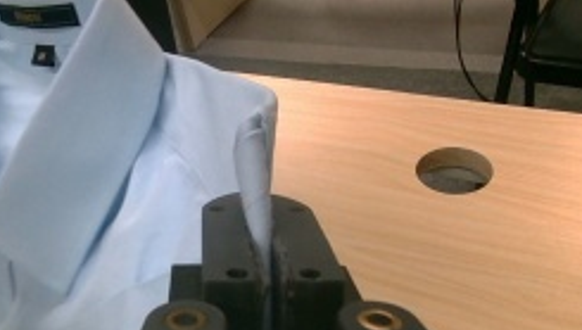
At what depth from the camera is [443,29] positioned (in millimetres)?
1816

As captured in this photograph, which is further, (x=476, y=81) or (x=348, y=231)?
(x=476, y=81)

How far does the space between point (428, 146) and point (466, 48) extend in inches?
55.22

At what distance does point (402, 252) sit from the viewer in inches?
13.23

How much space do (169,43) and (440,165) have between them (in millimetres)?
1351

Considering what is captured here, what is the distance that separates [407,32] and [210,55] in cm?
70.8

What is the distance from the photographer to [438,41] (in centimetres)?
176.6

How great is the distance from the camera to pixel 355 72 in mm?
1715

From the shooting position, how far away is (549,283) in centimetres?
30.8

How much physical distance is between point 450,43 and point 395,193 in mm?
1481

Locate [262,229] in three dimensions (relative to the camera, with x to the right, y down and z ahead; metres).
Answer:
(-0.006, 0.012, 0.096)

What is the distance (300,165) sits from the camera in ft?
1.36

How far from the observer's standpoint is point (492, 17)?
5.920ft

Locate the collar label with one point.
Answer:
(36, 13)

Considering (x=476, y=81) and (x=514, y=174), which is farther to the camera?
(x=476, y=81)

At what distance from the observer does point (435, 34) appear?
180.0 centimetres

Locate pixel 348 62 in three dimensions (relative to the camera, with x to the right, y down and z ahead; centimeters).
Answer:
(17.6, -33.0, 176.7)

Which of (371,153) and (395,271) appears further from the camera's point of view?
(371,153)
